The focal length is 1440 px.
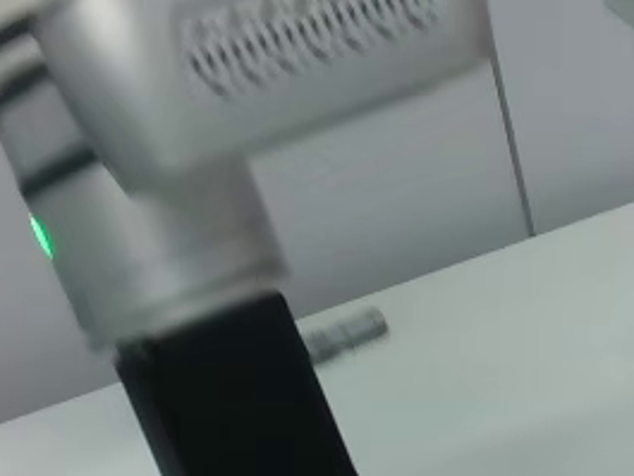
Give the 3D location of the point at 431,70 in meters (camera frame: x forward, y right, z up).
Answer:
(0.308, 0.024, 0.035)

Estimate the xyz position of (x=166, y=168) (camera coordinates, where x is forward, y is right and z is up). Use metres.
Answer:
(0.299, -0.031, 0.014)

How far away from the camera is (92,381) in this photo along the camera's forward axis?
78.4cm

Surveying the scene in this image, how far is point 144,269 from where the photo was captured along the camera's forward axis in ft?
1.060

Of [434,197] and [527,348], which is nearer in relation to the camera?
[527,348]

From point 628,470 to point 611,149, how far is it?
282 millimetres

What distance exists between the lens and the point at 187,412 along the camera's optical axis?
1.090ft

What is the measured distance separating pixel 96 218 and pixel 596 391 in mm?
329

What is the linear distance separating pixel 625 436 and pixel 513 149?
0.813ft

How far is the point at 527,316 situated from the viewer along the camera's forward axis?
2.228 feet

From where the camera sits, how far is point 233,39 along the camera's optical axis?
0.295 metres

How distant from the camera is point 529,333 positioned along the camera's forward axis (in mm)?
663

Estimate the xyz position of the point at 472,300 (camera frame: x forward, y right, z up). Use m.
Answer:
(0.712, 0.077, -0.031)

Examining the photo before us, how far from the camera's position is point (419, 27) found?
0.305 m

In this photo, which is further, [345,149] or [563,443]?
[345,149]

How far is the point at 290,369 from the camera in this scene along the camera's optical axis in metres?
0.341

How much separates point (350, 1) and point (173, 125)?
4.4 centimetres

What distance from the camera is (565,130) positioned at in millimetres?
776

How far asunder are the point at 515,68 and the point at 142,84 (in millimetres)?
490

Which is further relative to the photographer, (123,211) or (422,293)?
(422,293)

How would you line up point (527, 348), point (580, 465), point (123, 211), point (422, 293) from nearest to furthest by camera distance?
point (123, 211) < point (580, 465) < point (527, 348) < point (422, 293)

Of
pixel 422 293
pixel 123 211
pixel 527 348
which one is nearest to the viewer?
pixel 123 211

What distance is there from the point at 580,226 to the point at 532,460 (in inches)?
8.71
